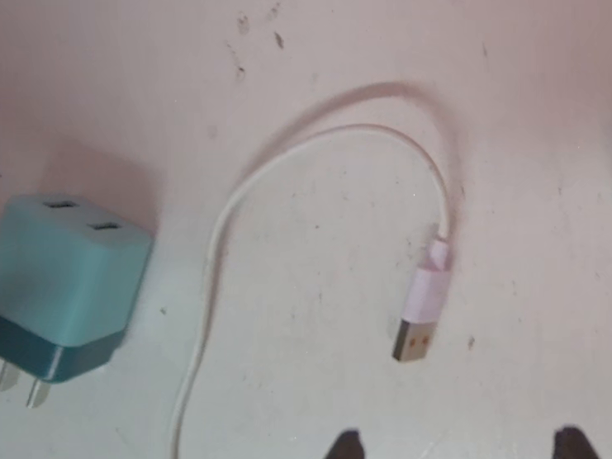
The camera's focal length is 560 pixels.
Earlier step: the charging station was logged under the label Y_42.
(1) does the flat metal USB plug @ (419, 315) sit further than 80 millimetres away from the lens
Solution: yes
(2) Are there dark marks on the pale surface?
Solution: Yes, a few small ones.
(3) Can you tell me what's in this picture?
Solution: A teal two-port charger and a curved white USB cable lie on a pale, marked surface, with two dark tips showing at the bottom edge.
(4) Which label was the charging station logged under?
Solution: The charging station was logged under the label Y_42.
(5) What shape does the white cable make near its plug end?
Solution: It bends around in a hook-like curve.
